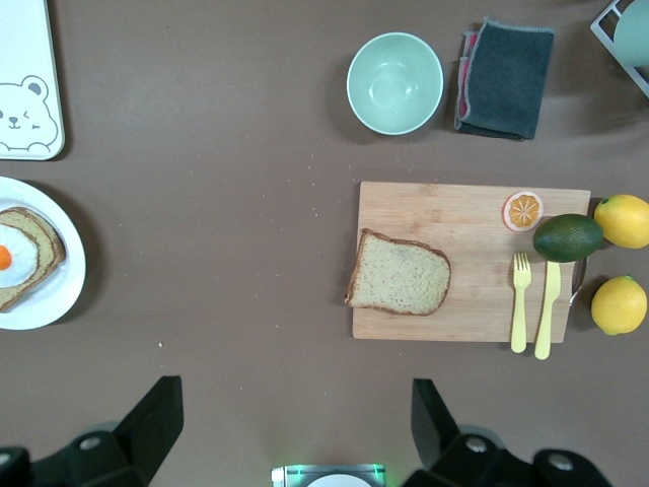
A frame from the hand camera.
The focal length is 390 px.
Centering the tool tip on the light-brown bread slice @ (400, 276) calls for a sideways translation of 0.119 m to the right.
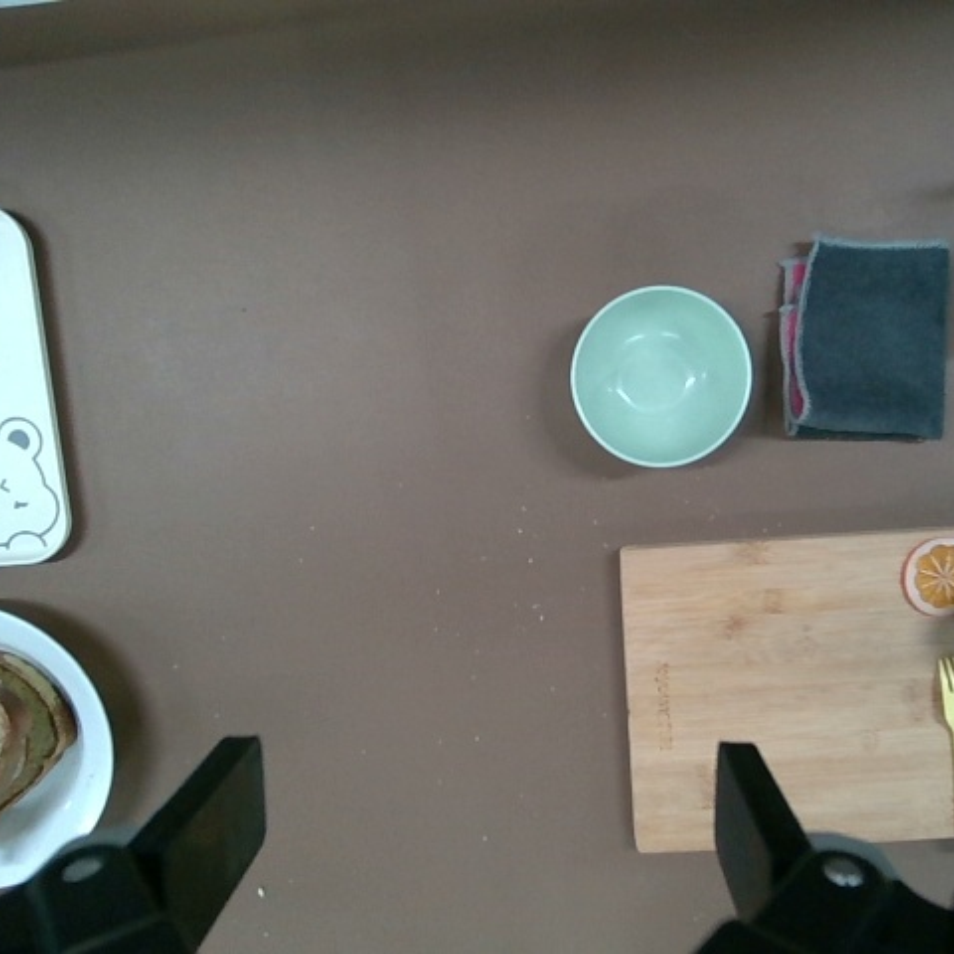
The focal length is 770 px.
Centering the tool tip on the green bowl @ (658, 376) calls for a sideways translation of 0.094 m to the right.
